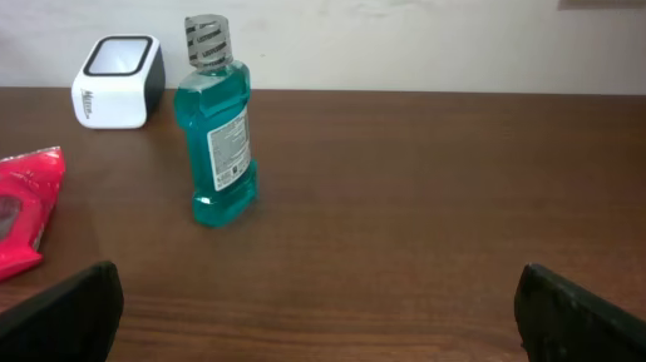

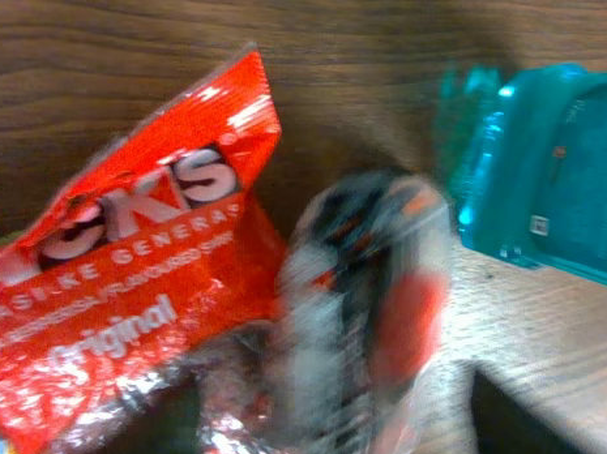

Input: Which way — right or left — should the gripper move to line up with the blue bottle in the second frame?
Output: right
